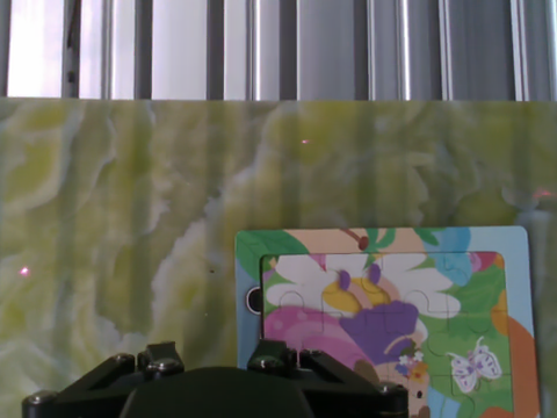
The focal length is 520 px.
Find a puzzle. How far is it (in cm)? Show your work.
Location: (386, 319)
Edges: (238, 326), (530, 321)
Span in the image = √((530 - 238)² + (326 - 321)²) = 292 px
True span ≈ 14.5 cm
Depth = focal length × true span / span in the image = 520 × 14.5 / 292 = 25.8 cm
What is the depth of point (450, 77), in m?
0.28
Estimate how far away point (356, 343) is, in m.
0.26
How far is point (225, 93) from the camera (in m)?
0.29
